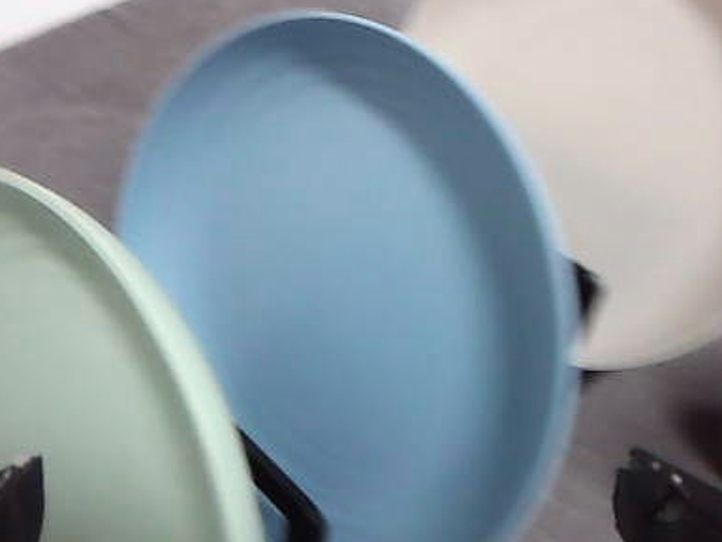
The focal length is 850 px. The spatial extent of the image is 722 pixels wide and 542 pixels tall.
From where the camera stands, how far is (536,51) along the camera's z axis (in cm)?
40.8

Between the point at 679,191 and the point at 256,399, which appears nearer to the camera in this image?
the point at 256,399

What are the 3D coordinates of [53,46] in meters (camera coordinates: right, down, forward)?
(-0.211, -0.154, 0.591)

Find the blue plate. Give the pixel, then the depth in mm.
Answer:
[350,300], 311 mm

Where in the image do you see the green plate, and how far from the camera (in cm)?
[78, 394], 24.5 cm

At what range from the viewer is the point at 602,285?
0.370 meters

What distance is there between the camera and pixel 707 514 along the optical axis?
0.108 metres

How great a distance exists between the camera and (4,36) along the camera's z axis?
58.3cm

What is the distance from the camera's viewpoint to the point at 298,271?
0.327m

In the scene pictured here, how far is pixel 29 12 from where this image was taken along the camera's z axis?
58.6 cm

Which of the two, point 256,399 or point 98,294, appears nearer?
point 98,294

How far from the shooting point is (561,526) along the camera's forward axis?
0.364 m

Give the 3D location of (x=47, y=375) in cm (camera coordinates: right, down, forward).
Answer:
(-9.5, 3.2, 25.5)

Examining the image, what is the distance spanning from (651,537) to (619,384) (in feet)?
1.009

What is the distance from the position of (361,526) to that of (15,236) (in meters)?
0.153

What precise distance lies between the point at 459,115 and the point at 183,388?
118mm

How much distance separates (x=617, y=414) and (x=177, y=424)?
25.9 cm

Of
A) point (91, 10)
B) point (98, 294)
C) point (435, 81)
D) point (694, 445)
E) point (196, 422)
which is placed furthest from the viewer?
point (91, 10)

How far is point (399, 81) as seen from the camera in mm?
271
